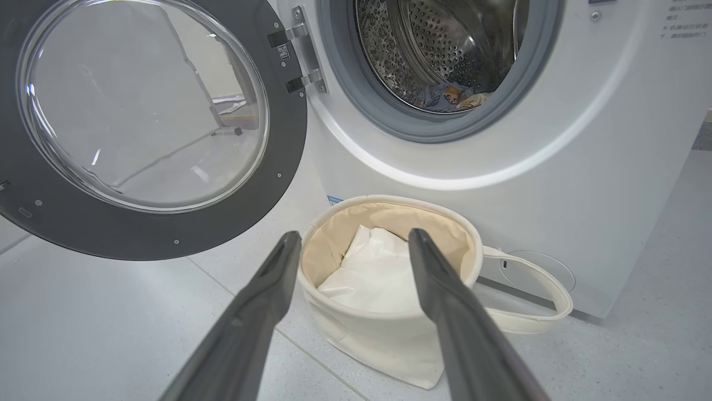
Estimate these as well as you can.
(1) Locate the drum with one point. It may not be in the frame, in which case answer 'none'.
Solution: (434, 44)
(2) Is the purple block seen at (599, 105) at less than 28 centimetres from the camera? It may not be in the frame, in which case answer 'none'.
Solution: none
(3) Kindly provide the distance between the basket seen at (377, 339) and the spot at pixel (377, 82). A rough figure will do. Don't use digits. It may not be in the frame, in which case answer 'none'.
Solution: Forty-three centimetres.
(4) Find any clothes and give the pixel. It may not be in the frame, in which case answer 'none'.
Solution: (450, 95)
